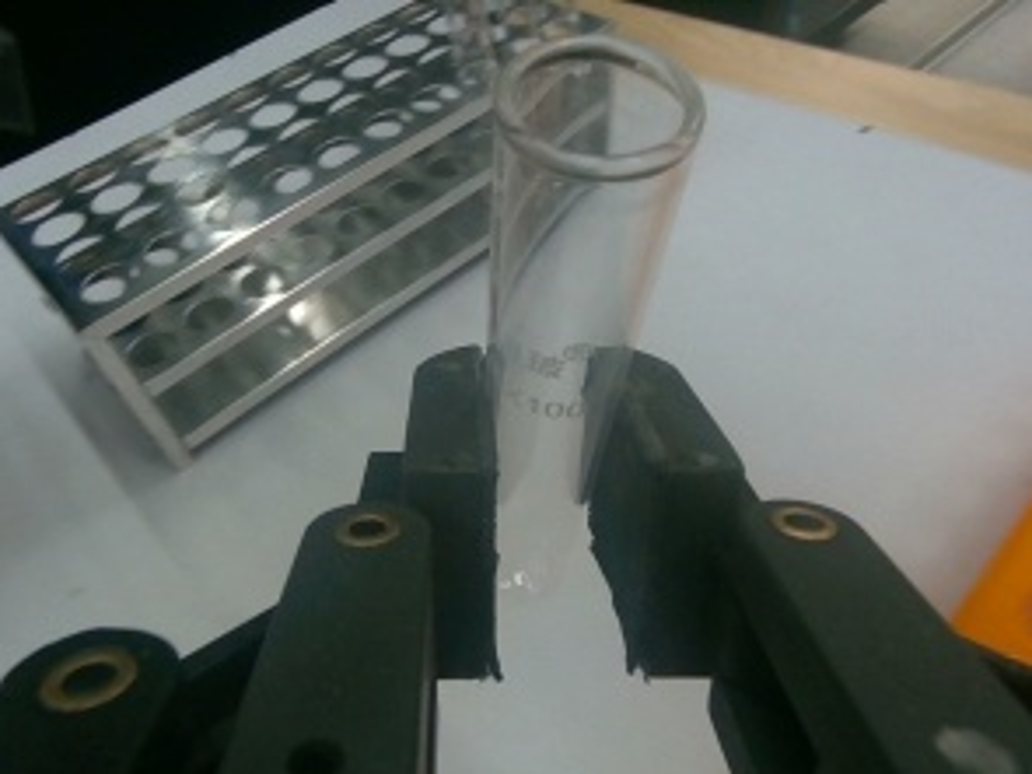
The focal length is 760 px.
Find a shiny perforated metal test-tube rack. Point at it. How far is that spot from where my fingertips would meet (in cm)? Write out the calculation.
Where the fingertips would meet: pixel (545, 464), depth ~ 11.2 cm
Shiny perforated metal test-tube rack: pixel (267, 222), depth ~ 25.9 cm
Forward = object depth - fingertip depth = 25.9 - 11.2 = 14.7 cm
Right of the fingertips ~ -8.3 cm
Down from the fingertips ~ -7.4 cm
Total distance = sqrt(forward**2 + right**2 + down**2) = sqrt(14.7**2 + (-8.3)**2 + (-7.4)**2) = 18.4 cm
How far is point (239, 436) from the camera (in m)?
0.295
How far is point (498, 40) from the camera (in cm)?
31.9
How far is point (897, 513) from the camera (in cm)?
23.3
